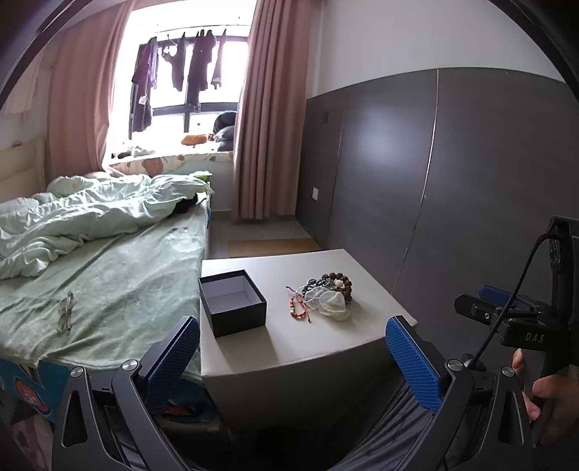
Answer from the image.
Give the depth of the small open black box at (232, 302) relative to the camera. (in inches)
17.5 inches.
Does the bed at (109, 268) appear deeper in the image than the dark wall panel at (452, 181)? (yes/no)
no
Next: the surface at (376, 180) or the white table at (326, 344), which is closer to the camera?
The closer one is the white table at (326, 344).
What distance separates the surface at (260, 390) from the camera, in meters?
About 0.342 meters.
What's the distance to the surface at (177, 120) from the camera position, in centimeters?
It's 215.2 centimeters away.
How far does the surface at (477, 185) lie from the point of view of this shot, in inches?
That's 19.6 inches.
